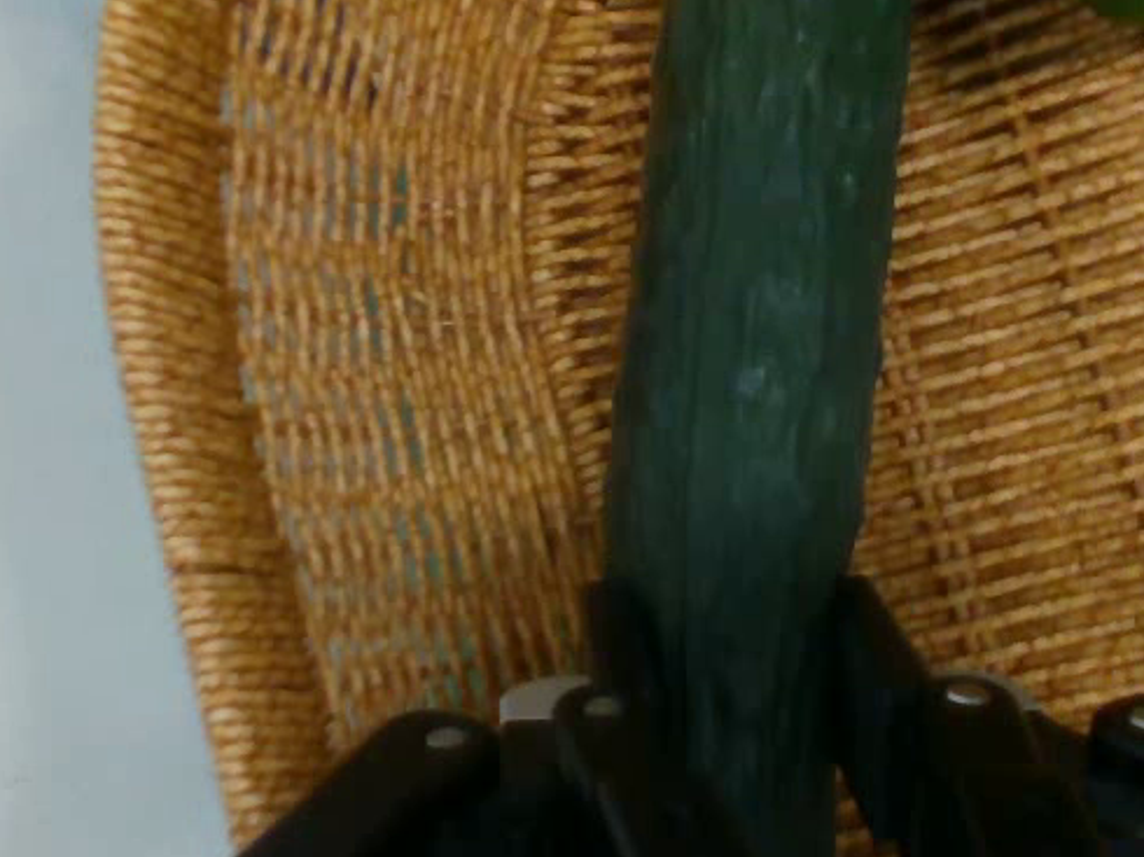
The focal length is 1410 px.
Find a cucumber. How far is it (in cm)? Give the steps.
Location: (783, 57)
Edges: (618, 387), (869, 411)
Size in the image = sqrt((869 - 618)^2 + (411 - 387)^2) = 252 px
True size ≈ 3.4 cm
Depth = focal length * true size / size in the image = 1410 * 3.4 / 252 = 19.0 cm
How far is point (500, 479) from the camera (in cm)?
26.7
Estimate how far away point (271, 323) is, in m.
0.25
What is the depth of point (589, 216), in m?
0.27
